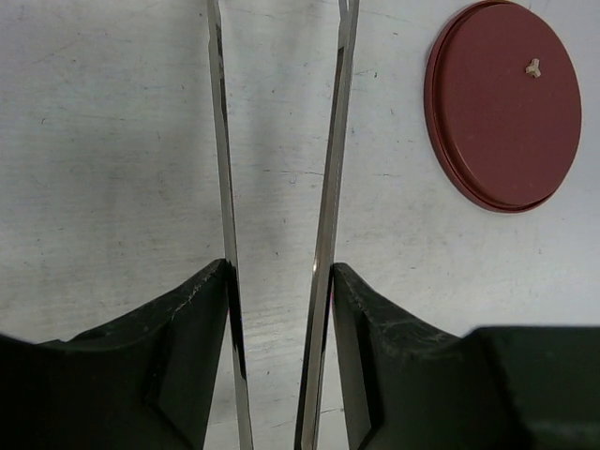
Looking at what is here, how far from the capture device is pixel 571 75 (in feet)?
0.865

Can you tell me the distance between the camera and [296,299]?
0.647ft

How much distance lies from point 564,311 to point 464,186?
0.472 ft

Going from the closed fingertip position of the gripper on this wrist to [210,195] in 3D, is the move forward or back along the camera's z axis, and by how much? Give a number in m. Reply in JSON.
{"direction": "forward", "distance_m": 0.030}

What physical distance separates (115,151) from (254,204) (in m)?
0.068

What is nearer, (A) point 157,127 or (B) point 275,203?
(A) point 157,127

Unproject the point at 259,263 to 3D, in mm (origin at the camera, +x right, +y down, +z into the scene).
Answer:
(-17, 18, 189)

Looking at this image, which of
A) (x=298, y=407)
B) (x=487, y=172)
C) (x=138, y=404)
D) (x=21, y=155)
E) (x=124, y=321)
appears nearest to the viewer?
(x=138, y=404)

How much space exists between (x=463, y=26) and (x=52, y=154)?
0.238 m

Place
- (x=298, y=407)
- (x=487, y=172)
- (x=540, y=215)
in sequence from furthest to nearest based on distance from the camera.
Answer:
(x=540, y=215), (x=487, y=172), (x=298, y=407)

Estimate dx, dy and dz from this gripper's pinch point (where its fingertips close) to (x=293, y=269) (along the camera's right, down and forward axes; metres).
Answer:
(0.006, 0.005, 0.047)

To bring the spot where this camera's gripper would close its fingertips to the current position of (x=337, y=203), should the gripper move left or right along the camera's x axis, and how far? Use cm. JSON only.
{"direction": "right", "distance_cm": 3.0}

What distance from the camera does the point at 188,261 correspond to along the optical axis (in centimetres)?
17.6

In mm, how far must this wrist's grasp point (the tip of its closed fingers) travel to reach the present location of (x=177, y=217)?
59

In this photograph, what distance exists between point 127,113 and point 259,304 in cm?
11.0

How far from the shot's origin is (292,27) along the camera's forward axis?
0.639 ft

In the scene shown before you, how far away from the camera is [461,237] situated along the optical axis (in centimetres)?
24.1

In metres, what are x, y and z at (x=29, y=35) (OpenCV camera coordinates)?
(-0.109, -0.080, 0.151)

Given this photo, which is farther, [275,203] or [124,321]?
[275,203]

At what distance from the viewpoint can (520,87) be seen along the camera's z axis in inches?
9.57

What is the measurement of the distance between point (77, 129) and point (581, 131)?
0.346 metres

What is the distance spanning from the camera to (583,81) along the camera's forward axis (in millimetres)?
286

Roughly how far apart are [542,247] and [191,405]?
0.907ft

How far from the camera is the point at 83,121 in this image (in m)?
0.159

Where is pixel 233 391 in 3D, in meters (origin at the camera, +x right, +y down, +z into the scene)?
(-0.030, 0.082, 0.185)

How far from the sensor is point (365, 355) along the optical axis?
7.4cm

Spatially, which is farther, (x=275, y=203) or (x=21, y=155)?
(x=275, y=203)
